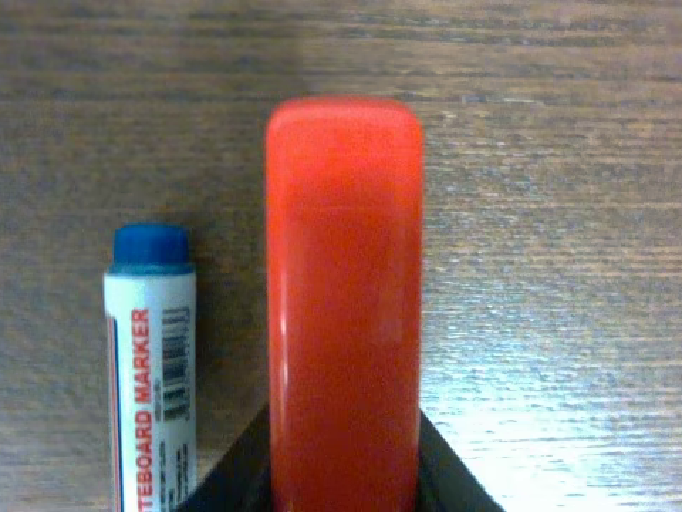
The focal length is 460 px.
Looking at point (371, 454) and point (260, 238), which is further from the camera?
point (260, 238)

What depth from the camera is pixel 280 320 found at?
6.2cm

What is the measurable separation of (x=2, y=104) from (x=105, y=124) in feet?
0.066

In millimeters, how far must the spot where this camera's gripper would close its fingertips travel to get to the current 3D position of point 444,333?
28

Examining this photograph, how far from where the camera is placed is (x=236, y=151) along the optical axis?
0.094 m

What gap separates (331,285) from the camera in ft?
0.198

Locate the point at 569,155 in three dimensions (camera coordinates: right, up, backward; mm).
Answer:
(49, 21, -97)

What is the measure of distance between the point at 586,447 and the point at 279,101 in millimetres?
101

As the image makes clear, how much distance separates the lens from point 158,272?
0.080m

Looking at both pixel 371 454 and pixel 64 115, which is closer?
pixel 371 454

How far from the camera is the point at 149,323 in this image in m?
0.080

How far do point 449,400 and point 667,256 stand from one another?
2.27 inches

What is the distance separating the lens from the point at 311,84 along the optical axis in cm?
9.3

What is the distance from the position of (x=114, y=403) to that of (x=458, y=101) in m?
0.088

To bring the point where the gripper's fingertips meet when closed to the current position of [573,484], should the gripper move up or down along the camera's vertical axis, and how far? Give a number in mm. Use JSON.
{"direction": "down", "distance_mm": 17}

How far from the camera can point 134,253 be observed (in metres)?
0.081

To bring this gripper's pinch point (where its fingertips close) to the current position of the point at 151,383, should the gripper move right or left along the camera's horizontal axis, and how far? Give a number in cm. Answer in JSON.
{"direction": "left", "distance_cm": 3.4}

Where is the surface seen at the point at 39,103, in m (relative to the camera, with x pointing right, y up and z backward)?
(-0.060, 0.030, -0.091)

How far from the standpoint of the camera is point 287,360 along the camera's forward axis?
6.2 cm

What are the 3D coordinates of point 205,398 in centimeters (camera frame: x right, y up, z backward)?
(-2.9, -3.0, -9.7)

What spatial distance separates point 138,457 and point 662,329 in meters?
0.112

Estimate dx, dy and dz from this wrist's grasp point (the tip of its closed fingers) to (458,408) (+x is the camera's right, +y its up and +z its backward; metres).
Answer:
(0.025, 0.001, -0.006)

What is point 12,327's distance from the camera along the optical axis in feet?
0.309

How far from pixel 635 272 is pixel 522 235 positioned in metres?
0.027

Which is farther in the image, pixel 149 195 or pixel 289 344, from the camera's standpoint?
pixel 149 195
